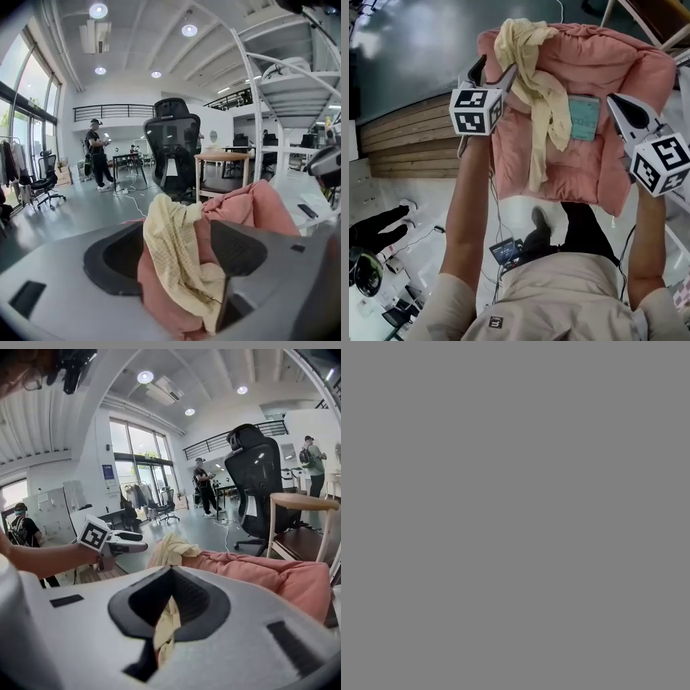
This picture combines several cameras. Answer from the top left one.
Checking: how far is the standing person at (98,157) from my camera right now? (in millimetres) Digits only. 1999
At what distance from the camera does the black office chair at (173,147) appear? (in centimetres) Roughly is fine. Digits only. 90
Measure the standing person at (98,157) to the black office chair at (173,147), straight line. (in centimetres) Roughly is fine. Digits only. 198
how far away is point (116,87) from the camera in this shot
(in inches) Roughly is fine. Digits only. 175
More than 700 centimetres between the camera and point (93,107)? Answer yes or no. no
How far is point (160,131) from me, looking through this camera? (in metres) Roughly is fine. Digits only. 0.87
